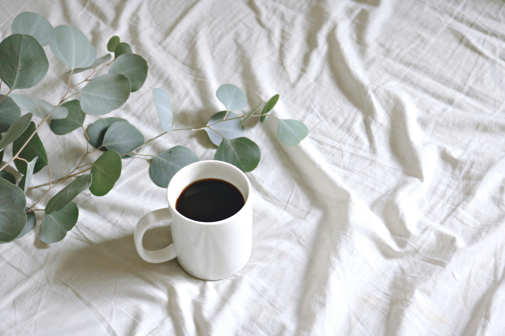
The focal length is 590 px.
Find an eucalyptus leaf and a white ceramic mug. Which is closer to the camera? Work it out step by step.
Eucalyptus leaf: at (39, 107), depth: about 61.1 cm
White ceramic mug: at (203, 237), depth: about 54.1 cm
Compare the depths: 54.1 < 61.1
Closer to the camera: white ceramic mug
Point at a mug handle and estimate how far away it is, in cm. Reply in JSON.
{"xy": [142, 230], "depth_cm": 55.9}
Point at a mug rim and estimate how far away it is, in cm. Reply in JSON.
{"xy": [213, 163], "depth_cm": 58.1}
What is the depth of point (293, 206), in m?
0.67
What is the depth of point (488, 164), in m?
0.68
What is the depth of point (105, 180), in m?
0.58
